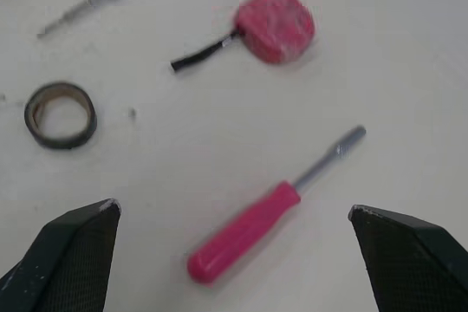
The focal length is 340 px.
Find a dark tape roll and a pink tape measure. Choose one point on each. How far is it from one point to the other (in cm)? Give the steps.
Dark tape roll: pixel (56, 90), depth ≈ 21.2 cm
Pink tape measure: pixel (274, 25), depth ≈ 24.8 cm
Gap across the image ≈ 15.5 cm
Depth gap = 24.8 − 21.2 = 3.6 cm
Distance = √(gap across the image² + depth gap²) = √(15.5² + 3.6²) = 15.9 cm
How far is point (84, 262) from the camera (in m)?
0.074
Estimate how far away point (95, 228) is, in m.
0.082
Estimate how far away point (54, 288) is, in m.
0.061
